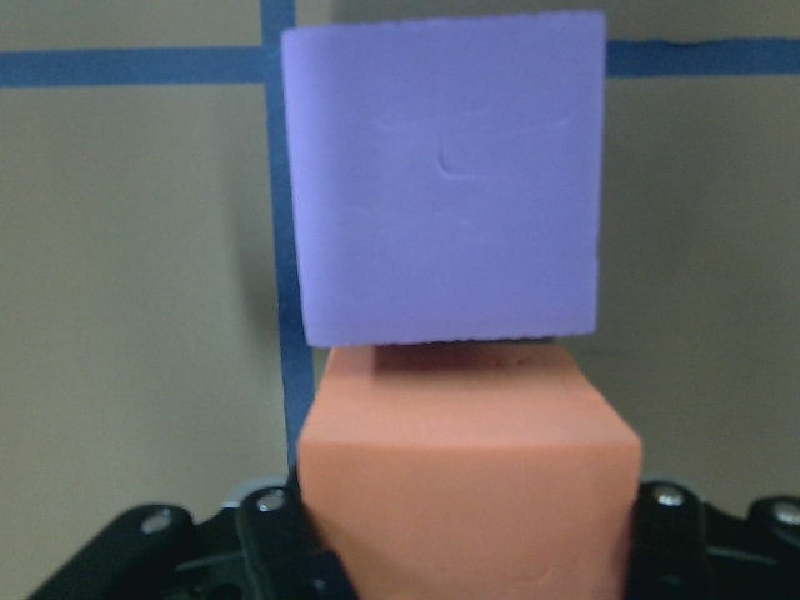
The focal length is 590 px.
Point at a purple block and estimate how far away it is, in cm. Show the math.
Location: (440, 174)
Endpoints: (292, 187), (601, 173)
Size in the image = sqrt((601 - 292)^2 + (187 - 173)^2) = 309 px
Real size: about 5.6 cm
Distance = focal length * real size / size in the image = 590 * 5.6 / 309 = 10.7 cm
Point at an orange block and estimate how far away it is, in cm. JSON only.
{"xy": [466, 460], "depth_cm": 10.6}
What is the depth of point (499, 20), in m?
0.097
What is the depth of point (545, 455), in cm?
10.6
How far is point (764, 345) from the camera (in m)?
0.183
